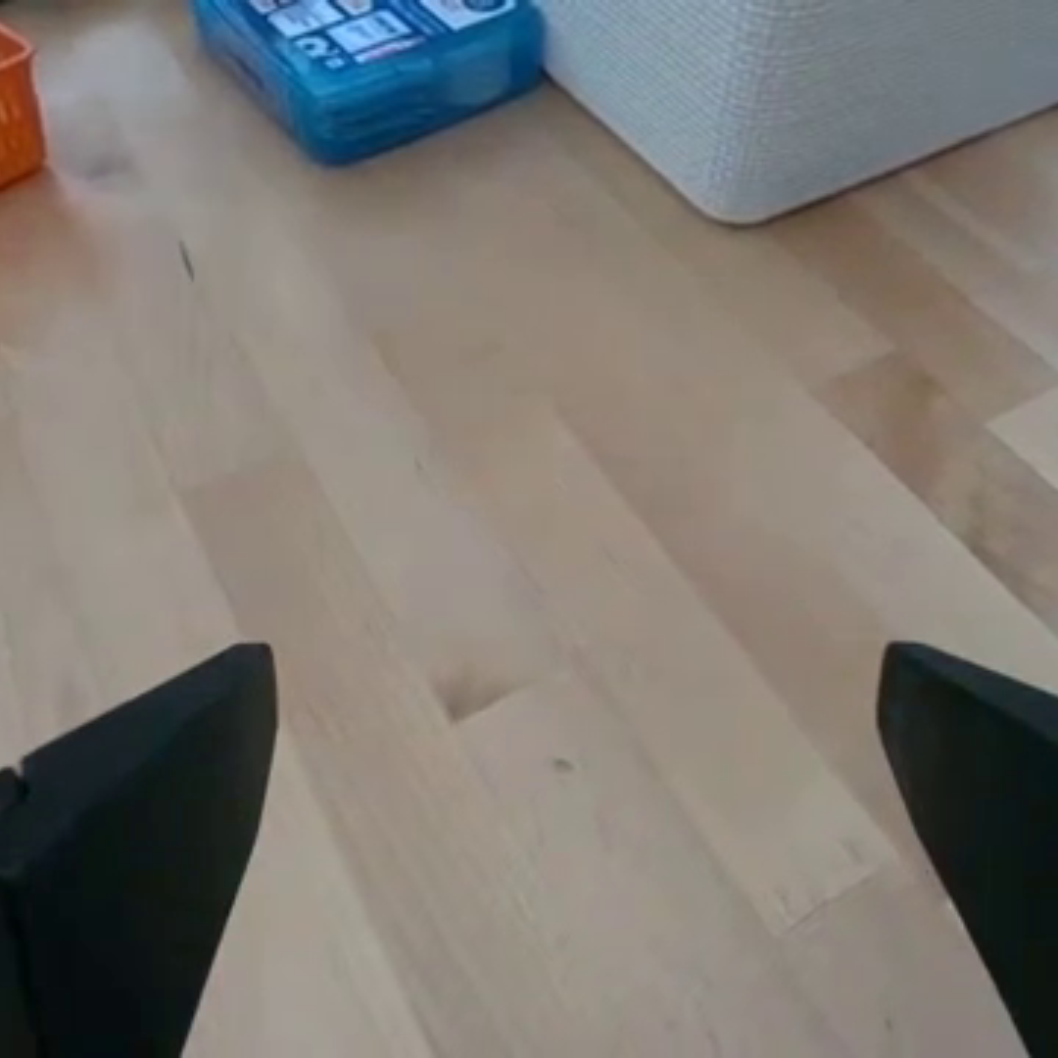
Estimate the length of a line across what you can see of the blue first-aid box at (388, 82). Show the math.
Actual size ≈ 14.6 cm
Edge pixels: (245, 82), (533, 82)
Size in pixels = 533 - 245 = 288 px
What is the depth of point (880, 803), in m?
0.279
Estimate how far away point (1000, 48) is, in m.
0.418
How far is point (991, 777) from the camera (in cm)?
8.7
